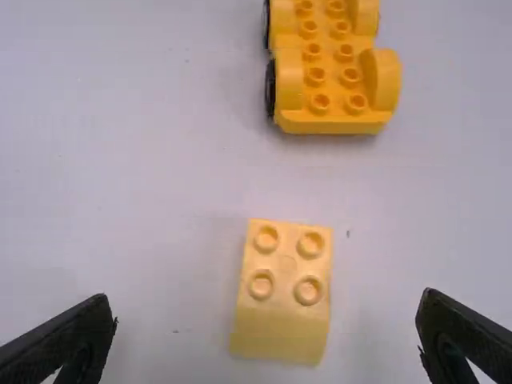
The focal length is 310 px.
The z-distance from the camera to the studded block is 4 in.
